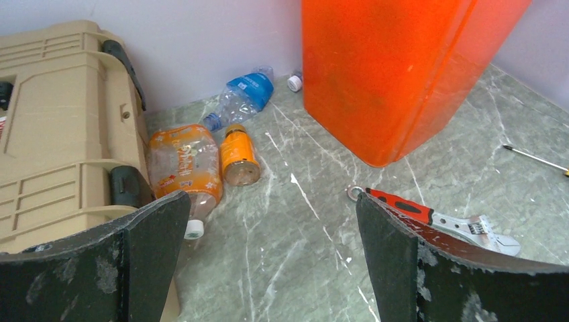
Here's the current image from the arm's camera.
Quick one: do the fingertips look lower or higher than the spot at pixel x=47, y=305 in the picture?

Higher.

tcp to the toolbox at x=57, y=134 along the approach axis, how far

12.0 cm.

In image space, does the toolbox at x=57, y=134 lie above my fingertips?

Yes.

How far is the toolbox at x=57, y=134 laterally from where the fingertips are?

Left 22.1 cm.

